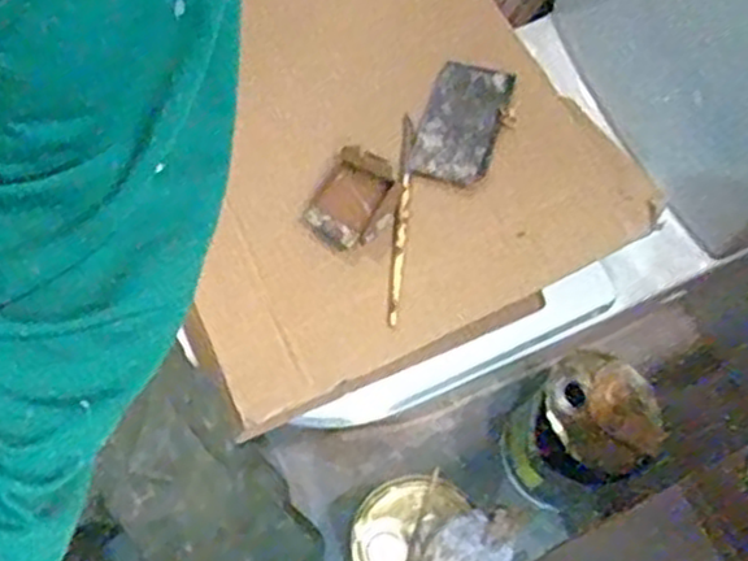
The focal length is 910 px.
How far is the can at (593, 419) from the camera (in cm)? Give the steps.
Edges: (501, 460), (657, 396)
Actual size: about 22.0 cm
Apparent size = sqrt((657 - 501)^2 + (460 - 396)^2) = 169 px
Distance from the camera = focal length * actual size / apparent size = 910 * 22.0 / 169 = 118.5 cm
